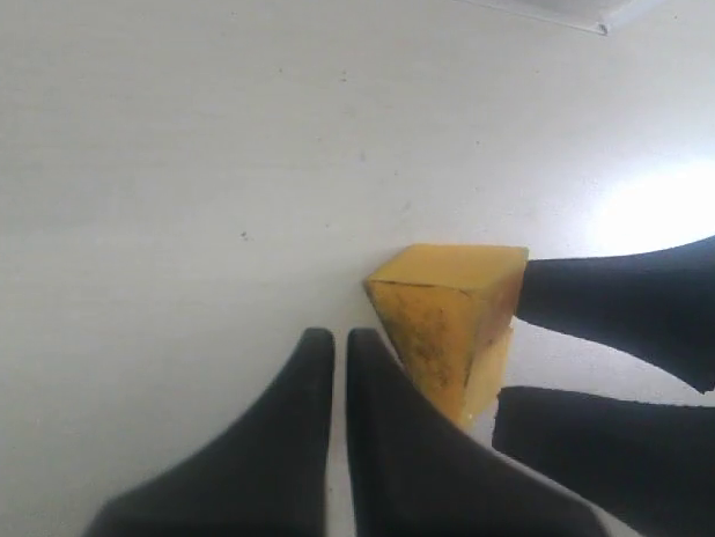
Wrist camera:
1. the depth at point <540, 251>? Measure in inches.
10.8 in
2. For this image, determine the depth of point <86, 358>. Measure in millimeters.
153 mm
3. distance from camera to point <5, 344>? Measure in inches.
5.7 in
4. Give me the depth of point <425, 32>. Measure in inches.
10.7 in
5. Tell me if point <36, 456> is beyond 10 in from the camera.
no
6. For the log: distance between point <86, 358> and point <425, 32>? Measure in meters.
0.210 m
